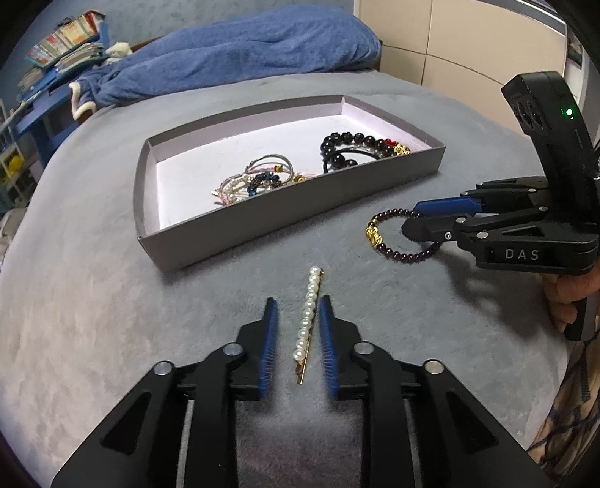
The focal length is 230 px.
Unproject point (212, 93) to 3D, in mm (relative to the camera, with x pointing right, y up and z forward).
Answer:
(-235, 407, 506)

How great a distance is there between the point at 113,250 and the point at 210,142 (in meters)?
0.178

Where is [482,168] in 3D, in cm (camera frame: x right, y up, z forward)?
(27.0, 11.4, 25.5)

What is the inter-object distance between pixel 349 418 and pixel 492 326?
0.108 meters

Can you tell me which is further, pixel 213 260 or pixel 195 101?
pixel 195 101

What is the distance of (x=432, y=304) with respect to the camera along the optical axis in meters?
0.122

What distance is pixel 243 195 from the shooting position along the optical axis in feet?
0.615

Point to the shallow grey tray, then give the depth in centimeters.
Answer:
[299,209], 15.5 centimeters

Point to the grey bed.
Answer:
(90, 300)

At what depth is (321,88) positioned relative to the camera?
0.507 m

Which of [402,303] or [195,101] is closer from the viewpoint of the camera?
[402,303]

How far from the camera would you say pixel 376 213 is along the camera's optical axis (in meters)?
0.176

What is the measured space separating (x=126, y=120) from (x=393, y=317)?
746 millimetres

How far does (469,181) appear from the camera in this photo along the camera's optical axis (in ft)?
0.733

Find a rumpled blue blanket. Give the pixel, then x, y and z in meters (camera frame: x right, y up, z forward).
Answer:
[242, 53], at (-0.228, 0.764, 0.686)

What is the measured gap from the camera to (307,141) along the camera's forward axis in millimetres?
258

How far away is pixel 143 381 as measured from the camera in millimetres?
55

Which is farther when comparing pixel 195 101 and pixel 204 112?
pixel 195 101

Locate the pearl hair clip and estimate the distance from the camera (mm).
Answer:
[307,319], 116 mm

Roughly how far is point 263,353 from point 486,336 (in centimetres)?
13.4

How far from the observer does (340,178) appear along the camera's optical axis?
154mm
